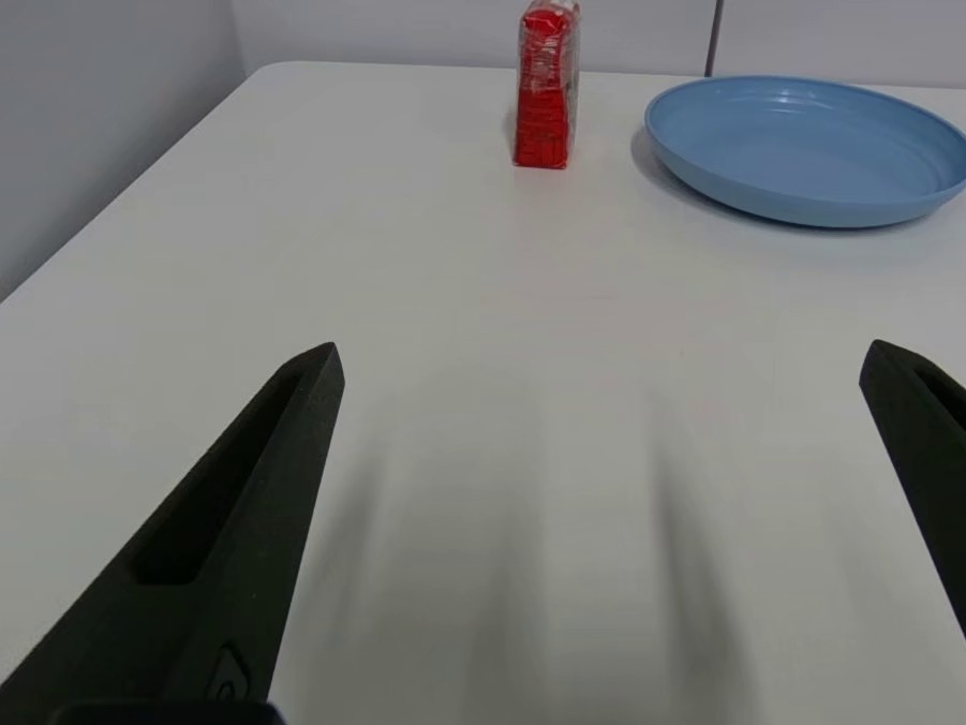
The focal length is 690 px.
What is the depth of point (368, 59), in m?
0.596
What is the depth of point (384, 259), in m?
0.346
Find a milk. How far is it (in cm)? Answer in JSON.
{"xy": [546, 84], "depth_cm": 39.6}
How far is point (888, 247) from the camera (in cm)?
37.2
